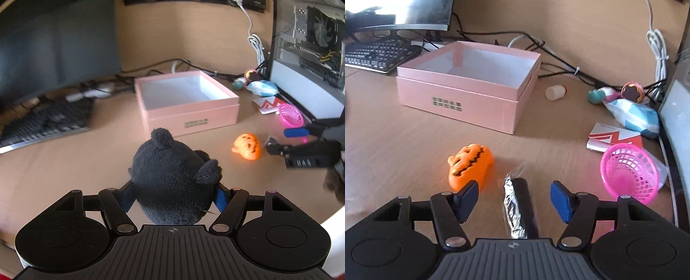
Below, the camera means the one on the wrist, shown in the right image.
The table at [392, 144] and point [520, 56]: which is further from the camera?
(A) the table at [392, 144]
(B) point [520, 56]
Answer:
(B) point [520, 56]
The foil packet at [517, 207] or point [614, 193], farther from camera?
(A) the foil packet at [517, 207]
(B) point [614, 193]
Answer:
(B) point [614, 193]
So is point [660, 85] further from the camera than 200 millimeters, would you say?
(A) No
(B) Yes
Answer:
(B) Yes
Okay, how far behind point [545, 253] does point [456, 25] sit?
(A) 764 millimeters
(B) 459 millimeters
(C) 2115 millimeters
(D) 1271 millimeters
Answer:
(B) 459 millimeters
How much farther than point [654, 57] is point [402, 39] from the camera?
(A) 231 millimeters
(B) 118 millimeters
Answer:
(A) 231 millimeters
